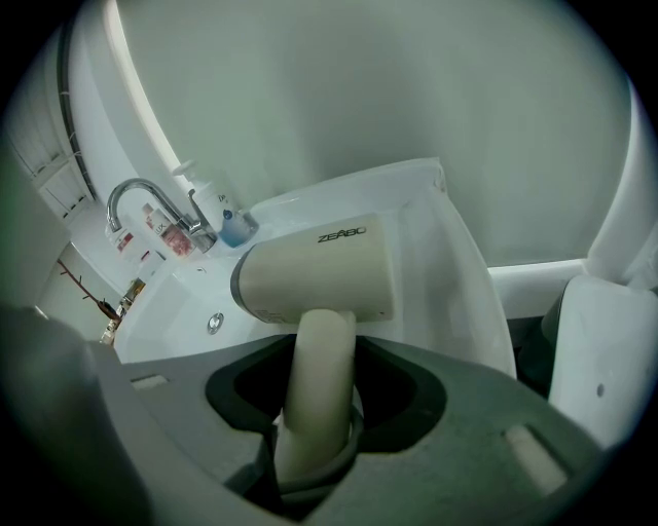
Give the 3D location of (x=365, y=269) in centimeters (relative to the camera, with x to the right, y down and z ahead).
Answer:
(2.0, 0.4, 8.3)

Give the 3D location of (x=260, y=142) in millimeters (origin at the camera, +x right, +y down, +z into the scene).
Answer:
(-163, -288, 301)

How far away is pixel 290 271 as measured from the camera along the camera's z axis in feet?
0.305

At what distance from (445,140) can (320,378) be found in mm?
382

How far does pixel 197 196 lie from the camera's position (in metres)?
0.198

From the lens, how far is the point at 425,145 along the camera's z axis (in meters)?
0.221

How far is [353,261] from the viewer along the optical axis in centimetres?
8.4

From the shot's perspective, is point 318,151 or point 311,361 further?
point 318,151

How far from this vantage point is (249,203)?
452 millimetres

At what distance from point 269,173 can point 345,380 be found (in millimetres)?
442

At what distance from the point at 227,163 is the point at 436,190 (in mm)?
515

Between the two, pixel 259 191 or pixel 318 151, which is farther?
pixel 259 191

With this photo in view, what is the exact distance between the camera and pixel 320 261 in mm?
89

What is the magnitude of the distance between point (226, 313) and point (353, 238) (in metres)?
0.410

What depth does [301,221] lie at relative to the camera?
25.5 cm

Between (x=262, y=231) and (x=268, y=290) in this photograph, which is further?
(x=262, y=231)

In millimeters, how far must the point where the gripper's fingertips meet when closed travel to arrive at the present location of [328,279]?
47

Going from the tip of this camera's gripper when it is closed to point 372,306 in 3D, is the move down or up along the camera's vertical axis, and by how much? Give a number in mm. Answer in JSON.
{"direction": "up", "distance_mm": 27}

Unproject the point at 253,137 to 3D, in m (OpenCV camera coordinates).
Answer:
(-0.181, -0.302, 0.293)

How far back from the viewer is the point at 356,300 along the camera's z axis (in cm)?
8.8

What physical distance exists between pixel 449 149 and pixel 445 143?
1.4 centimetres

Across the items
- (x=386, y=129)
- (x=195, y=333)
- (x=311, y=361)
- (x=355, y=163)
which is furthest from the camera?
(x=195, y=333)

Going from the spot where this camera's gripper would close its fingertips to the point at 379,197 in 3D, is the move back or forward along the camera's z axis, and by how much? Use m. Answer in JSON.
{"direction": "forward", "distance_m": 0.094}

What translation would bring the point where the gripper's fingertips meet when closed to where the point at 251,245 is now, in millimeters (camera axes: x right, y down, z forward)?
(-136, -84, 163)

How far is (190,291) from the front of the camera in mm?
416

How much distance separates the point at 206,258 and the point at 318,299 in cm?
38.6

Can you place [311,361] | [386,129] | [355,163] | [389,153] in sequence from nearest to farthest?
1. [311,361]
2. [386,129]
3. [389,153]
4. [355,163]
